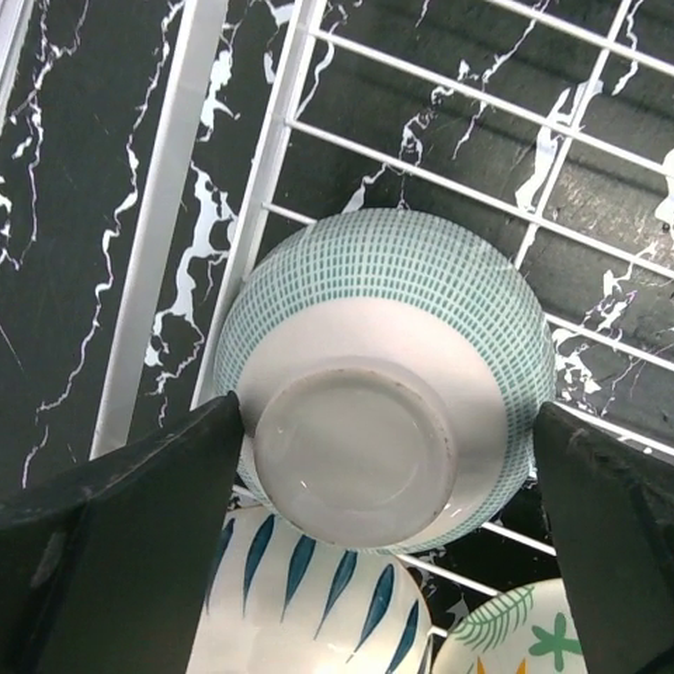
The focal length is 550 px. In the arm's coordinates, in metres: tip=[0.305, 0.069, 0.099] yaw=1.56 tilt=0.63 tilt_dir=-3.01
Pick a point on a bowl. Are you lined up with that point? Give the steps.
Bowl: pixel (384, 354)
Where the gripper would land if it went straight down: (384, 410)
Offset right in the image ≈ 0.002 m
Offset up in the image ≈ 0.021 m
Image right, in the arm's axes = (cos(yaw), sin(yaw)) = (cos(1.56), sin(1.56)) = (0.011, 1.000)
Image up, in the arm's axes = (-sin(yaw), cos(yaw)) = (-1.000, 0.011)
Move = offset right · image right + offset up · image up = 0.002 · (0.011, 1.000) + 0.021 · (-1.000, 0.011) = (-0.021, 0.002) m
Goal = tip + move = (0.305, 0.069) + (-0.021, 0.002) = (0.284, 0.071) m
Distance to move = √((-0.021)² + 0.002²) = 0.021 m
Lined up (within 0.02 m)? 0.021 ≥ 0.02, so no
